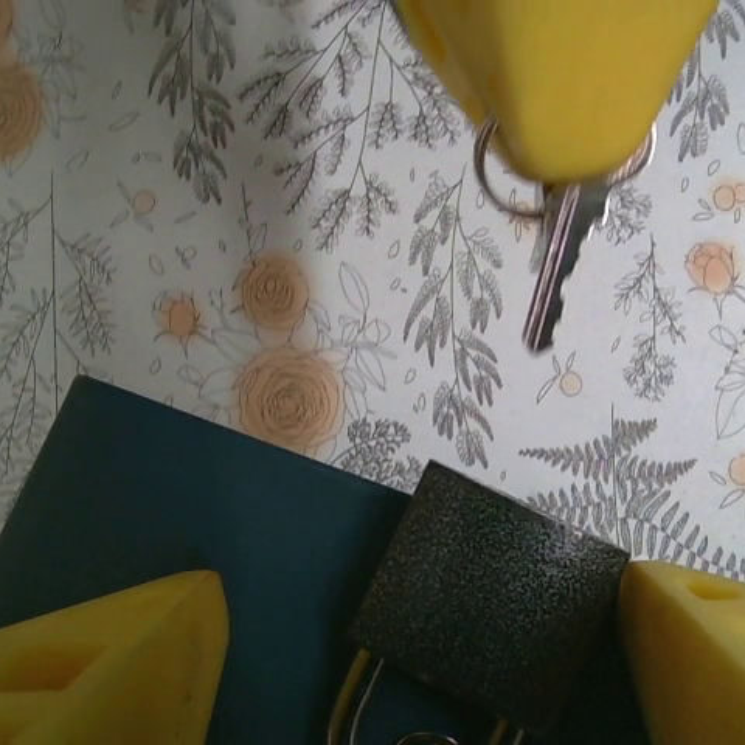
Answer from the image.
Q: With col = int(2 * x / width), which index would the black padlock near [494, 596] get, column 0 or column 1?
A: Column 1.
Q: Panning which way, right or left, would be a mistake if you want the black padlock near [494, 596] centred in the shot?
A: Left.
